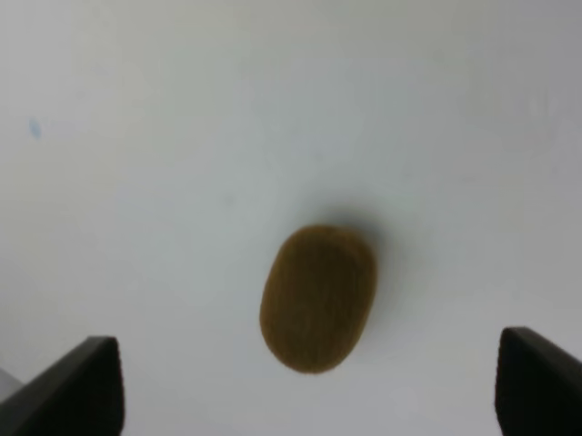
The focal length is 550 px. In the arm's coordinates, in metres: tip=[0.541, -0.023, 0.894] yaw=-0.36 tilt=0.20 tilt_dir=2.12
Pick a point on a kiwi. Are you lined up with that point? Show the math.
Kiwi: at (318, 298)
Where the gripper would land: (350, 190)
Error right in the image ~ -0.011 m
Error up in the image ~ -0.038 m
Image right, in the arm's axes = (cos(yaw), sin(yaw)) = (cos(-0.36), sin(-0.36)) = (0.936, -0.352)
Image up, in the arm's axes = (-sin(yaw), cos(yaw)) = (0.352, 0.936)
Move = error right * image right + error up * image up = -0.011 * (0.936, -0.352) + (-0.038) * (0.352, 0.936) = (-0.024, -0.032) m
Target = tip + move = (0.541, -0.023) + (-0.024, -0.032) = (0.517, -0.055) m
Distance to move = sqrt((-0.024)**2 + (-0.032)**2) = 0.040 m
Lined up (within 0.02 m)? 0.040 >= 0.02, so no
